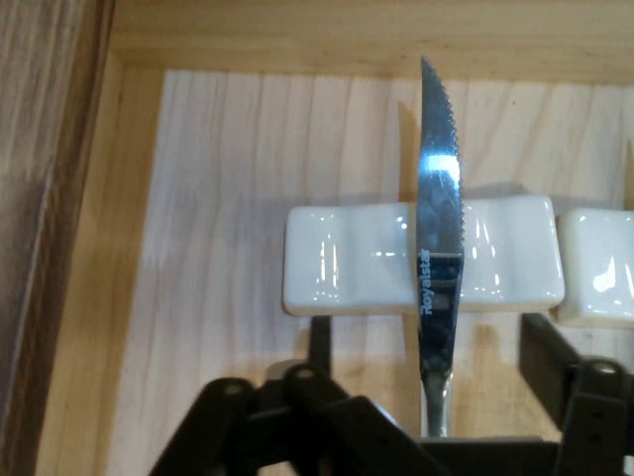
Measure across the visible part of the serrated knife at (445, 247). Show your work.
Physical size ≈ 1.7 cm
Edges: (417, 247), (463, 247)
Size in pixels = 463 - 417 = 46 px
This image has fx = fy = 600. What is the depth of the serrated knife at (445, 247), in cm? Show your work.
Depth = focal length * physical size / size in pixels = 600 * 1.7 / 46 = 22.2 cm
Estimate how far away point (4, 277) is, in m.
0.156
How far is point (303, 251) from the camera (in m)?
0.243
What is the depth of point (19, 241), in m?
0.157
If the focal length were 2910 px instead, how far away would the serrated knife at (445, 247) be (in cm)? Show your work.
Depth = focal length * physical size / size in pixels = 2910 * 1.7 / 46 = 107.5 cm
